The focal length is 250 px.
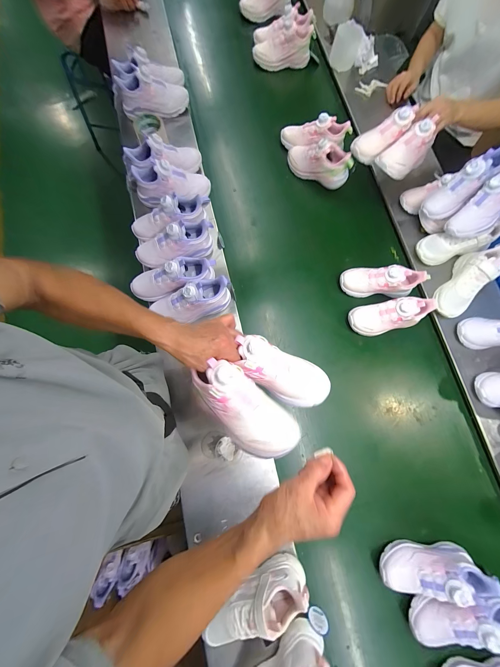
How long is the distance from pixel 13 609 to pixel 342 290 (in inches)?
32.42

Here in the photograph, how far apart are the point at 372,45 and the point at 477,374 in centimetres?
132.3

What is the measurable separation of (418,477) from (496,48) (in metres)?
1.39

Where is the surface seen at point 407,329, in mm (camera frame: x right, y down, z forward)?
(481, -12, 754)

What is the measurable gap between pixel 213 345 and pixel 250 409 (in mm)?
112

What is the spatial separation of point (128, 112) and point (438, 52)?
1.22m

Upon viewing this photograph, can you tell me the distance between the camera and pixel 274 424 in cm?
37.2

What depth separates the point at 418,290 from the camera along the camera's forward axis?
30.01 inches

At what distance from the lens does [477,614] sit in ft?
1.74

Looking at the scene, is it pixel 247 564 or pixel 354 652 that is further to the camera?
pixel 354 652

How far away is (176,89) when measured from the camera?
32.87 inches

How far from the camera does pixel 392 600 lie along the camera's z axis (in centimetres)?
57.8

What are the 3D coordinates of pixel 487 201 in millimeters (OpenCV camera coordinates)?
(625, -347, 649)

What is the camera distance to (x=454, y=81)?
3.084 ft

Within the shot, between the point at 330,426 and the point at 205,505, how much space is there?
1.288 ft

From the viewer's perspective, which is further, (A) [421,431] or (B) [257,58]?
(B) [257,58]

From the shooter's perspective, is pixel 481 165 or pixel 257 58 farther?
pixel 257 58

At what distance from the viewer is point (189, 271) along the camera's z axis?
2.264 ft

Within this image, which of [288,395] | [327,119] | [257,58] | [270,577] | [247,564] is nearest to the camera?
[247,564]

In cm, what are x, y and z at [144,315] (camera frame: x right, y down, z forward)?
(-15.7, -2.7, 36.6)

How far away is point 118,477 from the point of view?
0.29 m

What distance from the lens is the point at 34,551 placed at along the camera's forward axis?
190mm

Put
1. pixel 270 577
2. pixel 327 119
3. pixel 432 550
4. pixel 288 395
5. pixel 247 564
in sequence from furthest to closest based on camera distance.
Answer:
pixel 327 119, pixel 432 550, pixel 270 577, pixel 288 395, pixel 247 564
